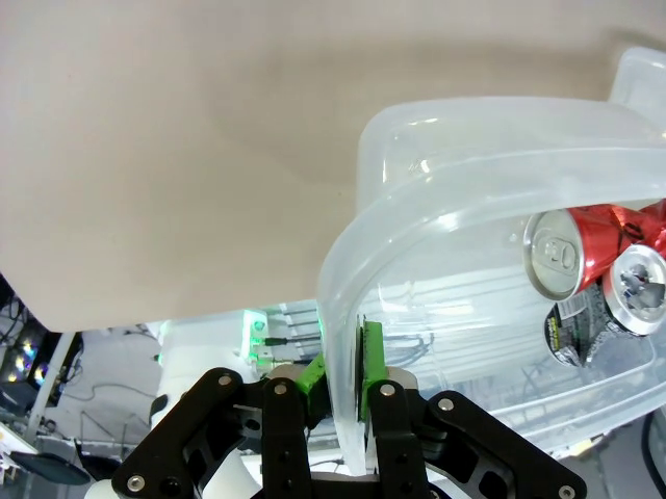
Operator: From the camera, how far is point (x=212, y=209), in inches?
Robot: 11.9 in.
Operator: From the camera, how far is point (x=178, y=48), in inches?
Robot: 8.5 in.
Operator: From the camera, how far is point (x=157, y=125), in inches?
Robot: 9.9 in.
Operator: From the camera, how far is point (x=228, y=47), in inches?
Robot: 8.7 in.
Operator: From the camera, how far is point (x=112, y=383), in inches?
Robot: 81.6 in.
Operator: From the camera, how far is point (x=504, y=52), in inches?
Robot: 9.0 in.
